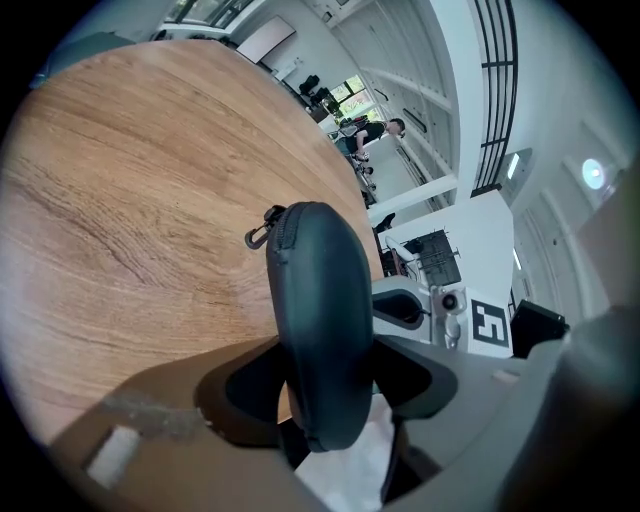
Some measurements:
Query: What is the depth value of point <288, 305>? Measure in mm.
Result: approx. 89 mm
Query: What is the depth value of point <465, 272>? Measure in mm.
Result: approx. 2083 mm
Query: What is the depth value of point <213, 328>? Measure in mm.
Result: approx. 108 mm
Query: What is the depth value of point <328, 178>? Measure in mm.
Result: approx. 440 mm
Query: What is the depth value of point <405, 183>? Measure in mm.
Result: approx. 3514 mm
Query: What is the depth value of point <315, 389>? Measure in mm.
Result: approx. 79 mm
